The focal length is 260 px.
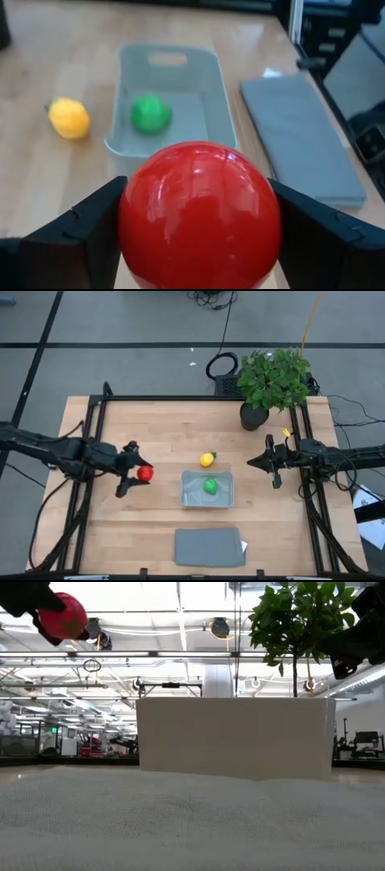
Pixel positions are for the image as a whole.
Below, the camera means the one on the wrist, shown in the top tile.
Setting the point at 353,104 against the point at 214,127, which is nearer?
the point at 214,127

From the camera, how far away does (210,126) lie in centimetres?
37.8

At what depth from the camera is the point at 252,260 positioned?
0.071m

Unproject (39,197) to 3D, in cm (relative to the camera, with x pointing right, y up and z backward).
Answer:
(-17.7, -6.0, -28.5)

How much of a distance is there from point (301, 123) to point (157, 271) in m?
0.393

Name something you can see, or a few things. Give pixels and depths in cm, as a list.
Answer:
- bluish-grey tupperware (216,95): 37.3 cm

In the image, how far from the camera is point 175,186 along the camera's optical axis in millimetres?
72

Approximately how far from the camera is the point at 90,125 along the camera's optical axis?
0.362 metres

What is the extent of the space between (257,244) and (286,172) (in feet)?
0.951

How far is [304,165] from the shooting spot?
357mm

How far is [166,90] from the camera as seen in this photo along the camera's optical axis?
1.403 feet

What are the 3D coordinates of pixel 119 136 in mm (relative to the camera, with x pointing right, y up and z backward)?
(-100, 12, -351)

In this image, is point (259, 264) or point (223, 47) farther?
point (223, 47)

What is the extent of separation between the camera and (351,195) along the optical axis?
1.110 feet

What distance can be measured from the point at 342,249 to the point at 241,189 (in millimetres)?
28

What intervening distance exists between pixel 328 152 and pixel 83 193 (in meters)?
0.337

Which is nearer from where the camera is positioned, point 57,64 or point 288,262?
point 288,262

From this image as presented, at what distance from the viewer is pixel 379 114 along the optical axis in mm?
774
